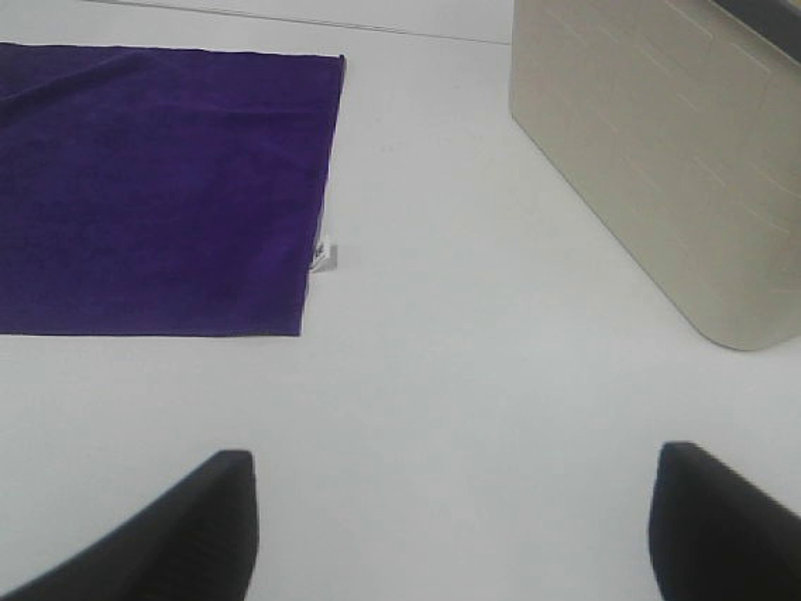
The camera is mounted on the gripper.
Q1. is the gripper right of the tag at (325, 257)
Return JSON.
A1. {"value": true}

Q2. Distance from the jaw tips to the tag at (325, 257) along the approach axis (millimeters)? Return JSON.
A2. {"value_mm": 366}

